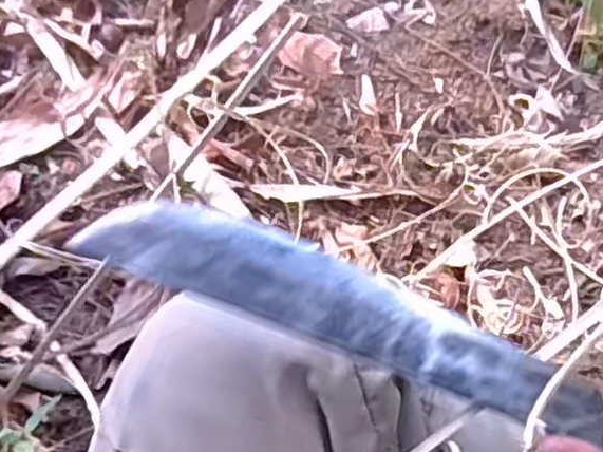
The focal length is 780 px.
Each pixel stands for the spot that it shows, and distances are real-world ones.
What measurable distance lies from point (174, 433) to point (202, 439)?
1.3 cm

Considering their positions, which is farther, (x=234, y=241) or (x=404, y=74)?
(x=404, y=74)

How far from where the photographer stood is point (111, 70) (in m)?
0.755

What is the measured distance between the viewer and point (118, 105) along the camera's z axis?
742 millimetres

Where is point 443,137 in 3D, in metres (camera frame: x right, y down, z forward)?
(0.122, -0.076, 0.663)

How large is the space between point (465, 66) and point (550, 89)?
0.080m

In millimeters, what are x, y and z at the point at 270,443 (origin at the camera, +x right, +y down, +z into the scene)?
(-13, 98, 350)

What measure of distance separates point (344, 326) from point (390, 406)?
0.069m

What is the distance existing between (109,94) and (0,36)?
5.44 inches

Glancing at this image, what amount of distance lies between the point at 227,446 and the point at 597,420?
16.3cm

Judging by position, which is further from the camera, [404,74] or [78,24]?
[78,24]

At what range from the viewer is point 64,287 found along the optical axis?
68.0 cm

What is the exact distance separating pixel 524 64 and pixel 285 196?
0.247 m

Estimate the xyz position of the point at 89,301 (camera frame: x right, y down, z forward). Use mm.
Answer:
(-167, 62, 655)

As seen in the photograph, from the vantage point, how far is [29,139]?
2.423 ft

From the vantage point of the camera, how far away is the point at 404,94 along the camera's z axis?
69.4cm

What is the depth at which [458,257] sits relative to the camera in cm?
60.1

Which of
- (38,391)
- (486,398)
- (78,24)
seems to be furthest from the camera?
(78,24)

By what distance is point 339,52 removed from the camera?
28.65 inches

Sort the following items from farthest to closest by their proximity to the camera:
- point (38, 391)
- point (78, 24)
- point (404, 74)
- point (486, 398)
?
1. point (78, 24)
2. point (404, 74)
3. point (38, 391)
4. point (486, 398)

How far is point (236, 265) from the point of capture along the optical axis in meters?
0.320

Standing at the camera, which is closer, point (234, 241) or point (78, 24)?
point (234, 241)

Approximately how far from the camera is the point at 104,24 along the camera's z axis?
2.598 feet
